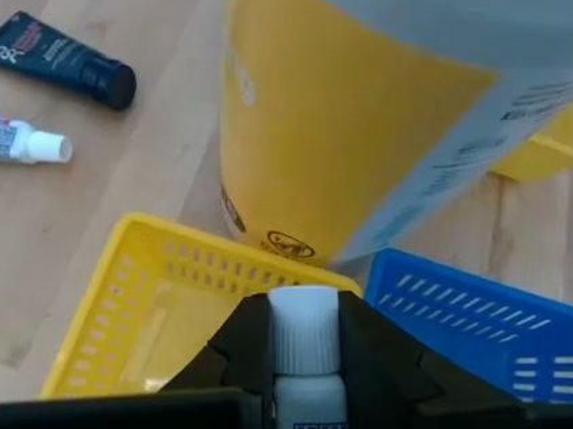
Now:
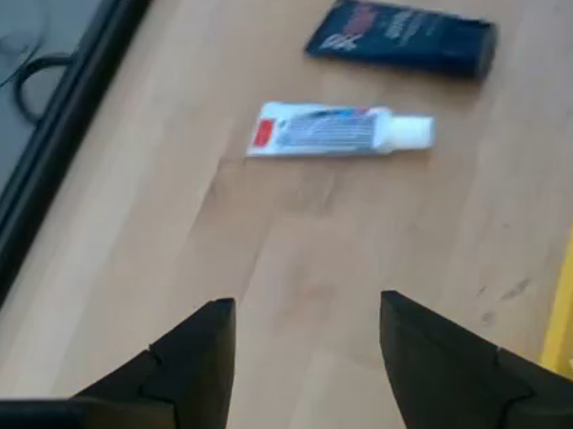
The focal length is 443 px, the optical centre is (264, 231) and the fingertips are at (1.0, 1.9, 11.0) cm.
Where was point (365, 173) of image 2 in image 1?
[12, 179]
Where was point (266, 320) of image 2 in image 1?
out of view
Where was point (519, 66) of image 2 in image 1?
[158, 104]
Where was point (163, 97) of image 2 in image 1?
out of view
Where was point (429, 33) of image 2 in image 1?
[72, 62]
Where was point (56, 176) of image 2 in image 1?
out of view
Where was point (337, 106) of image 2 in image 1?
out of view
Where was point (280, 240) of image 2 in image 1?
out of view
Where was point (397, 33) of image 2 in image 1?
[51, 57]
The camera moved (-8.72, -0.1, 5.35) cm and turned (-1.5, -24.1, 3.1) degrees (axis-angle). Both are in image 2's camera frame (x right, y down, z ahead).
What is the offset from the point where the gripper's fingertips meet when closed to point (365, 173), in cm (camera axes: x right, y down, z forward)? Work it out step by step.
Same point in image 1: (12, 179)
Lens distortion: small
With the camera's turn undone = (12, 179) rotated by (1.5, 24.1, -3.1) degrees = (218, 182)
Disparity in x = 218 - 365 = -147 px
Pixels from centre = 218 - 264 = -46 px
Depth = (focal length × move right - pixels from centre × move ahead) / disparity = (443 × (-8.72) - (-46) × 5.35) / (-147) = (-3862.96 - (-246.1)) / (-147) = -3616.86 / (-147) = 24.6 cm
Right of the camera = (x - centre x) × depth / focal length = (365 - 264) × 24.6 / 443 = 5.6 cm
Down from the camera = (y - centre y) × depth / focal length = (173 - 231) × 24.6 / 443 = -3.2 cm
From the fingertips = (right, down, depth) - fingertips = (5.6, -3.2, 24.6) - (1.0, 1.9, 11.0) = (4.6, -5.1, 13.6) cm
Would closing now pinch that exact spot? no
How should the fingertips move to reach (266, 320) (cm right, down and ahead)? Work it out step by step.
Same point in image 1: out of view, so can't triangulate
Estimated depth ≈ 23.4 cm
Right of the camera = (x - centre x) × depth / focal length = (266 - 264) × 23.4 / 443 = 0.1 cm
Down from the camera = (y - centre y) × depth / focal length = (320 - 231) × 23.4 / 443 = 4.7 cm
From the fingertips = (right, down, depth) - fingertips = (0.1, 4.7, 23.4) - (1.0, 1.9, 11.0) = (-0.9, 2.8, 12.4) cm
Would closing now pinch that exact spot? no
